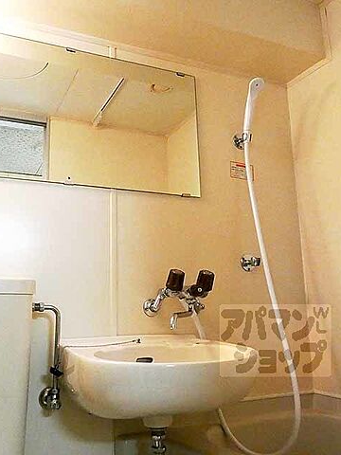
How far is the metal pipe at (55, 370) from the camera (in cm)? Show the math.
Endpoints: (45, 303), (53, 411)
Actual size ≈ 29.7 cm
Apparent size = √((53 - 45)² + (411 - 303)²) = 108 px
Focal length ≈ 390 px
Distance from the camera = focal length × actual size / apparent size = 390 × 29.7 / 108 = 107.2 cm
